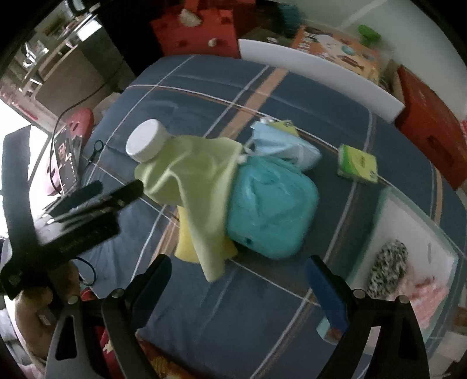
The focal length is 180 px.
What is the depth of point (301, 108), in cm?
26.3
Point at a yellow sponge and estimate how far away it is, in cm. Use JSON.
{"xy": [187, 242], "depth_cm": 20.7}
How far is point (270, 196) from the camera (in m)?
0.150
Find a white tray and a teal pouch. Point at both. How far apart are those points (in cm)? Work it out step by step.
White tray: at (388, 213), depth ~ 20.5 cm
Teal pouch: at (271, 210), depth ~ 14.9 cm
Difference in the image plane ~ 20.8 cm
Depth difference = 20.5 - 14.9 = 5.6 cm
Total distance = sqrt(difference in the image plane**2 + depth difference**2) = sqrt(20.8**2 + 5.6**2) = 21.5 cm
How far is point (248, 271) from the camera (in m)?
0.218
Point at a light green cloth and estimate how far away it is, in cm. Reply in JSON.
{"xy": [193, 181], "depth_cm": 16.2}
